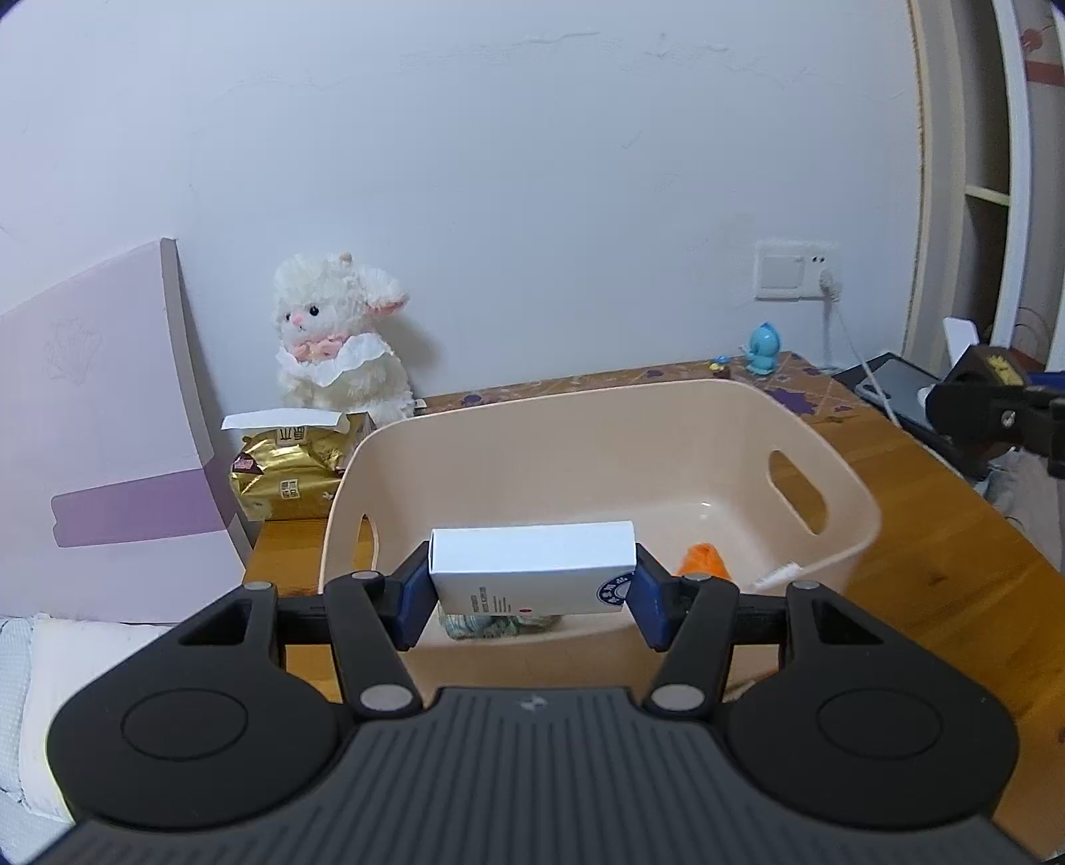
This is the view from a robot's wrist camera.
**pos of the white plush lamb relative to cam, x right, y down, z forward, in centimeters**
[-19.9, -9.3, 47.4]

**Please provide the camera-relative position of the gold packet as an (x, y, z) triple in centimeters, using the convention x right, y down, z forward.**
[-22.3, 3.3, 41.9]

